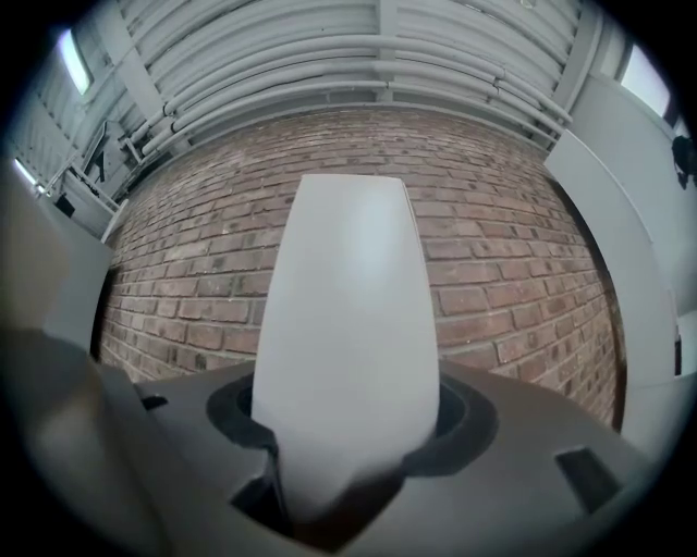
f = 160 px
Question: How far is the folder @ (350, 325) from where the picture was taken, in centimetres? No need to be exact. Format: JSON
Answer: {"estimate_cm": 6}

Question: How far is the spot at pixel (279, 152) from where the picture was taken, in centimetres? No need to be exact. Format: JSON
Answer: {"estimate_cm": 54}

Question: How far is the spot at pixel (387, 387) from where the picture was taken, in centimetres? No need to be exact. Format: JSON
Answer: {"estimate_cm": 5}

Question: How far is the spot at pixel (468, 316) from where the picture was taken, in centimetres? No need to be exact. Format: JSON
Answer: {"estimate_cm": 27}

